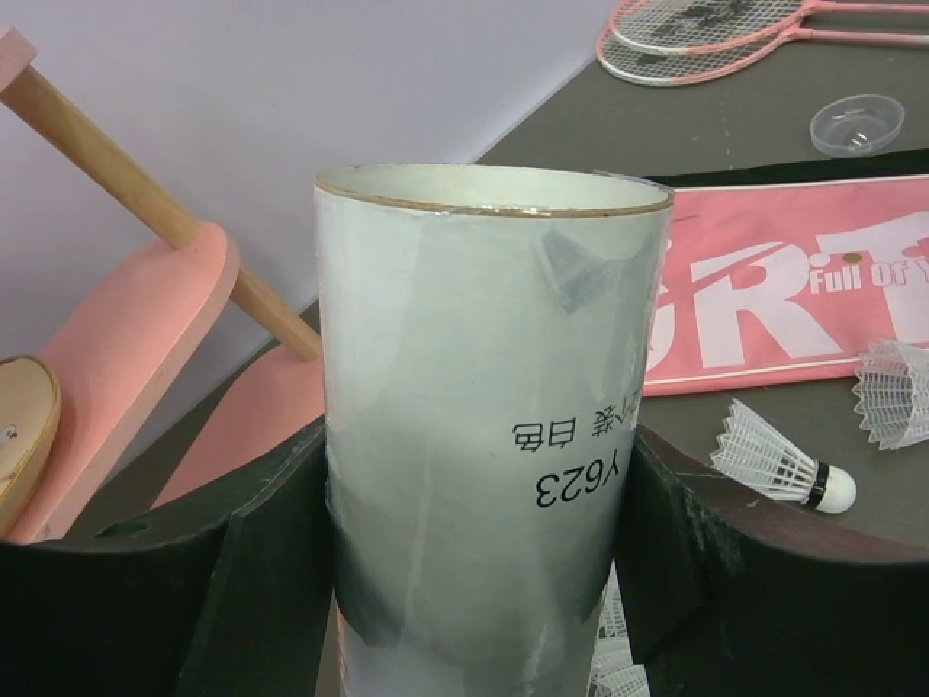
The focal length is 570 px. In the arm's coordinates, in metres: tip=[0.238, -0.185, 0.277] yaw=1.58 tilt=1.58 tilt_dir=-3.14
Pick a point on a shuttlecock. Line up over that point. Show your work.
Shuttlecock: pixel (756, 456)
Where the gripper would land: (652, 632)
Offset right in the picture ≈ 0.078 m
Offset up in the picture ≈ 0.082 m
Picture right, in the arm's axes = (cos(yaw), sin(yaw)) = (cos(1.58), sin(1.58)) = (-0.009, 1.000)
Picture up, in the arm's axes = (-sin(yaw), cos(yaw)) = (-1.000, -0.009)
Move = offset right × picture right + offset up × picture up = 0.078 × (-0.009, 1.000) + 0.082 × (-1.000, -0.009) = (-0.083, 0.077) m
Goal = tip + move = (0.238, -0.185) + (-0.083, 0.077) = (0.155, -0.108) m
Length of the move = √((-0.083)² + 0.077²) = 0.113 m
Already lined up (within 0.02 m)? 0.113 ≥ 0.02, so no
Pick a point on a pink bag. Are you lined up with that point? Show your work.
Pink bag: pixel (786, 279)
Where the gripper would land: (652, 632)
Offset right in the picture ≈ 0.137 m
Offset up in the picture ≈ 0.219 m
Picture right, in the arm's axes = (cos(yaw), sin(yaw)) = (cos(1.58), sin(1.58)) = (-0.009, 1.000)
Picture up, in the arm's axes = (-sin(yaw), cos(yaw)) = (-1.000, -0.009)
Move = offset right × picture right + offset up × picture up = 0.137 × (-0.009, 1.000) + 0.219 × (-1.000, -0.009) = (-0.220, 0.135) m
Goal = tip + move = (0.238, -0.185) + (-0.220, 0.135) = (0.018, -0.050) m
Length of the move = √((-0.220)² + 0.135²) = 0.258 m
Lined up (within 0.02 m)? 0.258 ≥ 0.02, so no
